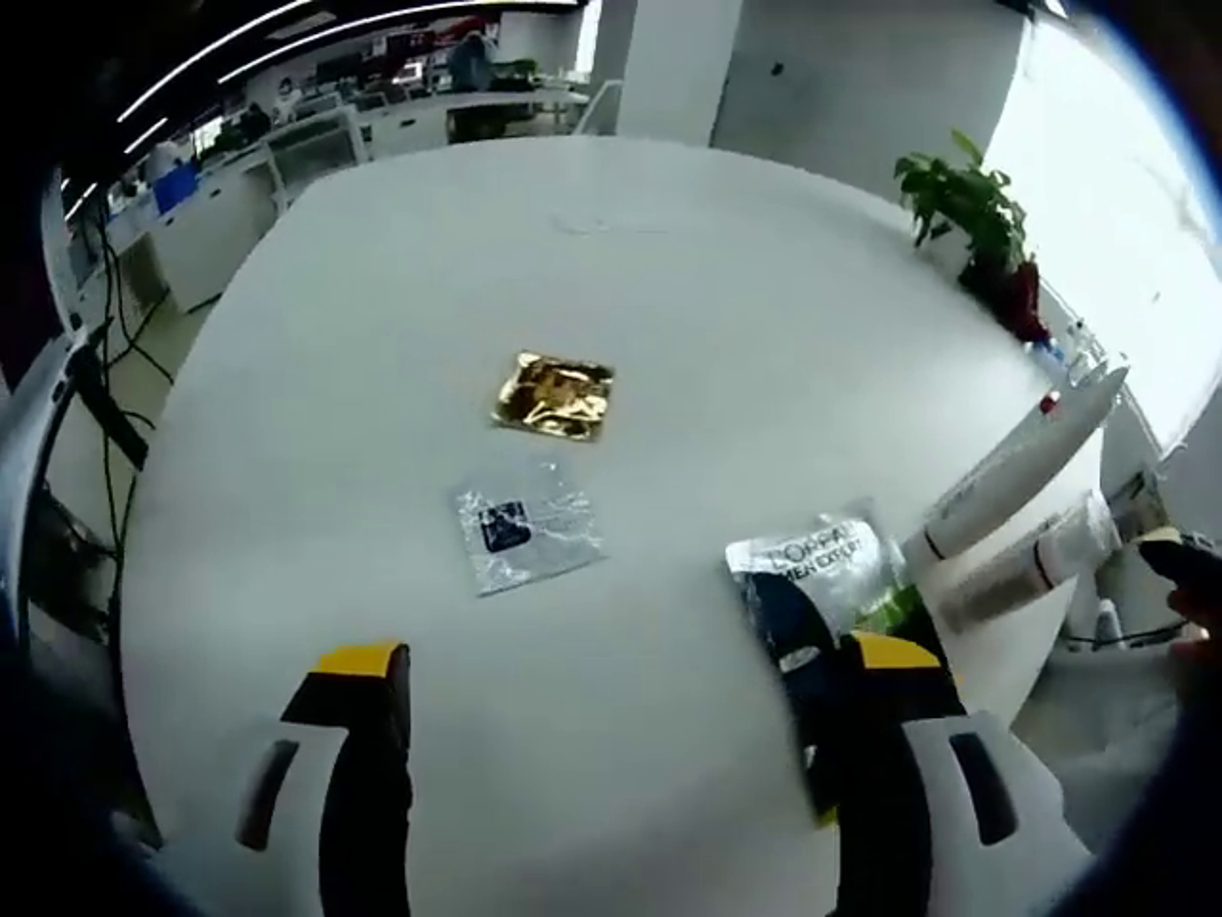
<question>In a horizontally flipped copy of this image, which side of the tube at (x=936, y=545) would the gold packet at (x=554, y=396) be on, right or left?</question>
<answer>right</answer>
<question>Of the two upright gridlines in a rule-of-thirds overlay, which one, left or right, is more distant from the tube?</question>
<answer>left</answer>
